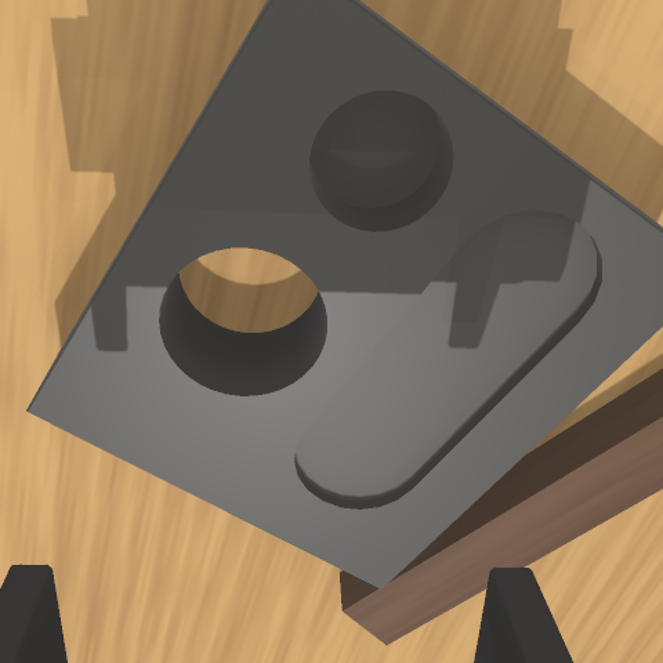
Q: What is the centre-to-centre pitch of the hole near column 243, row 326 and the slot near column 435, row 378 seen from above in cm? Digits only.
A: 4.5
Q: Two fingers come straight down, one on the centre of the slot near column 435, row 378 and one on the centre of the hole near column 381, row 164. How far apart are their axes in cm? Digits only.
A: 5.1
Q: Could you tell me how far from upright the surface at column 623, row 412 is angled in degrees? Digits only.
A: 0
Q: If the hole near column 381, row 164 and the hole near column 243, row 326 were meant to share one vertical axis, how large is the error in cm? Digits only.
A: 4.5
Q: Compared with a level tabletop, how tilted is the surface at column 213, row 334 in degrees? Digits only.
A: 90
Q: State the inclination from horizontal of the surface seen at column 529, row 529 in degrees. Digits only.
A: 0
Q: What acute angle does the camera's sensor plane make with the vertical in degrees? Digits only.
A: 61
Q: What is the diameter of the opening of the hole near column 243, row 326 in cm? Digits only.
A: 3.7
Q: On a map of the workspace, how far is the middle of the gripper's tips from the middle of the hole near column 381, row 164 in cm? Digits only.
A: 6.3
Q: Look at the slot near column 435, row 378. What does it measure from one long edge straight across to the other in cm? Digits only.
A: 3.2
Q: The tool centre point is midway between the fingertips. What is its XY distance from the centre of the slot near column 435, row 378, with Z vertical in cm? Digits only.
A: 3.7
